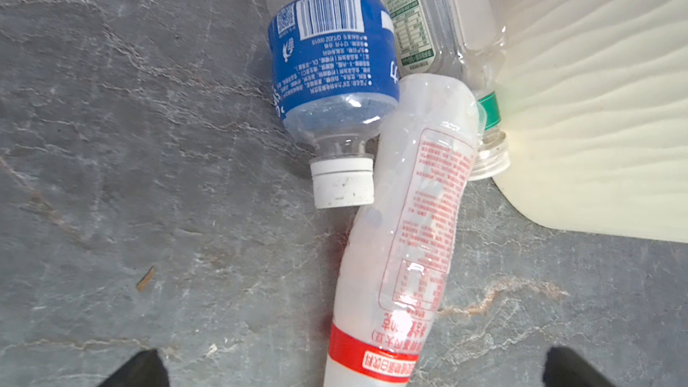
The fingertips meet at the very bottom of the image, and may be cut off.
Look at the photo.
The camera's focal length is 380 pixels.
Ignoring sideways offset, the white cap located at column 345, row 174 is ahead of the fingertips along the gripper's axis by 9.6 cm.
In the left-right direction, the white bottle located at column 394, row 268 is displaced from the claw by 2.4 cm right.
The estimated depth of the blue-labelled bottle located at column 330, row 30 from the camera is 16.8 cm.
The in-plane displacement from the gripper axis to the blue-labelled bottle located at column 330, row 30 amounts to 0.5 cm left and 5.8 cm up.
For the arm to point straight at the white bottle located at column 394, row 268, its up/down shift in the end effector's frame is 3.9 cm down.
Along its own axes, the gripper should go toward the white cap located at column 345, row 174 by 0.1 cm right and 0.0 cm up.
